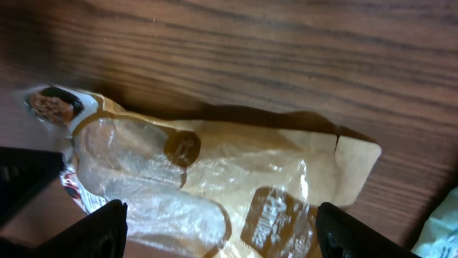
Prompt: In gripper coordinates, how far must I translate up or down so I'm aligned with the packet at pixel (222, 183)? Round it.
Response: Move the gripper 3 centimetres down.

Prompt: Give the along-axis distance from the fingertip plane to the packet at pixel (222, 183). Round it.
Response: Something like 6 centimetres.

